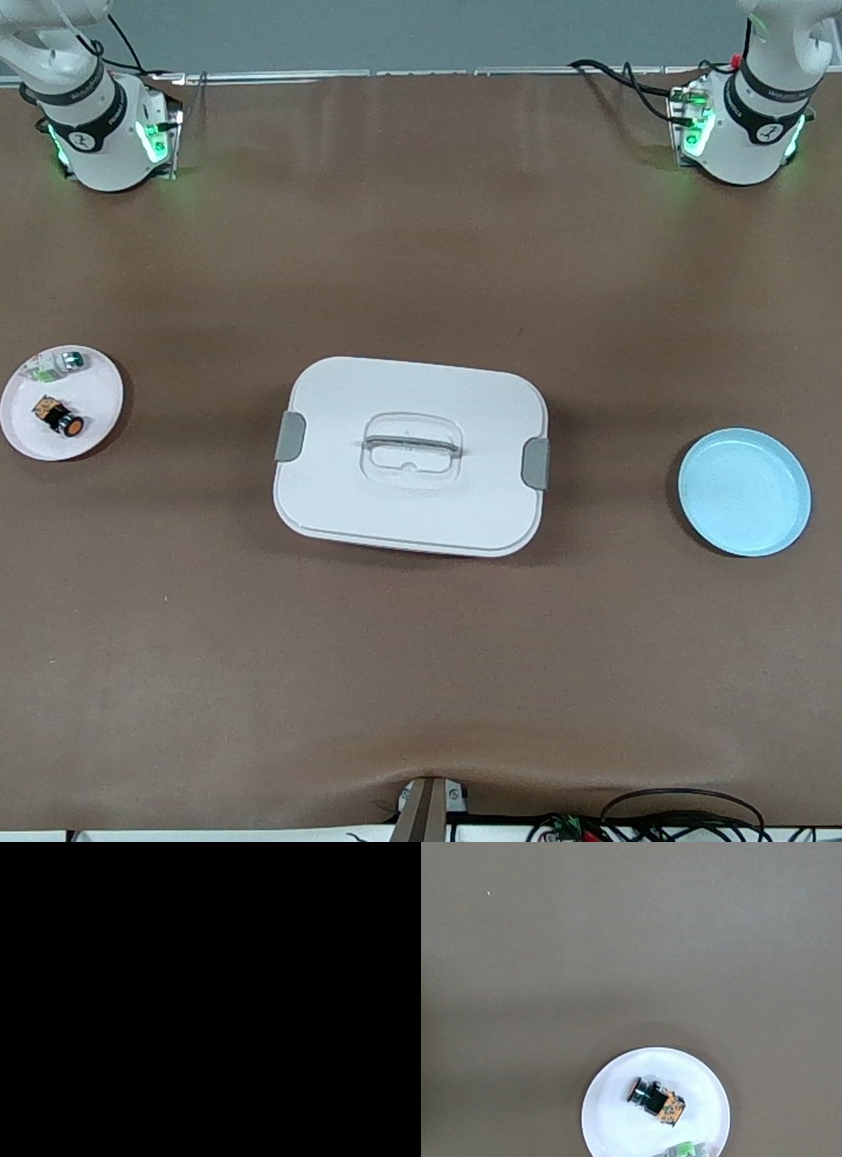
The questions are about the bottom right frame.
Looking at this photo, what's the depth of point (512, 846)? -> 603 mm
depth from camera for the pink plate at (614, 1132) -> 629 mm
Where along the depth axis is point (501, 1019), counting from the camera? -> 627 mm
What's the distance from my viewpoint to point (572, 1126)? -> 637 mm
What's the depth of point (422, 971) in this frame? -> 626 mm
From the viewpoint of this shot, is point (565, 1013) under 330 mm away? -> Nope
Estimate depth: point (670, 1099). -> 600 mm
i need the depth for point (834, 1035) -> 604 mm
